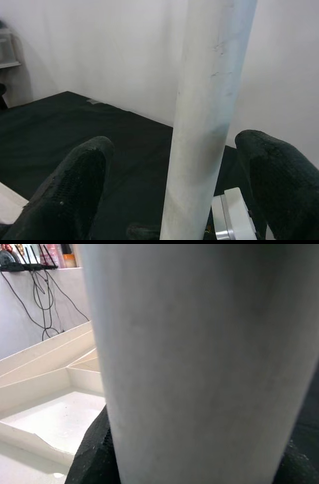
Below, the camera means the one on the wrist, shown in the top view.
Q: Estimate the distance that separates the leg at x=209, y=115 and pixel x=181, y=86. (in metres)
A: 0.019 metres
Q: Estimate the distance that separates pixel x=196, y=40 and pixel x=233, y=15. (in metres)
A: 0.016 metres
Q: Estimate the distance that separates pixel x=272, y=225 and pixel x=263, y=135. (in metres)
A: 0.036 metres
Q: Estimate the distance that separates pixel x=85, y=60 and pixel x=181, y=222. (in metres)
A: 0.840 metres
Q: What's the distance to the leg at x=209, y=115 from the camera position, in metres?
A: 0.088 metres
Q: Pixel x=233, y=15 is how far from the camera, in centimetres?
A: 7.4 centimetres
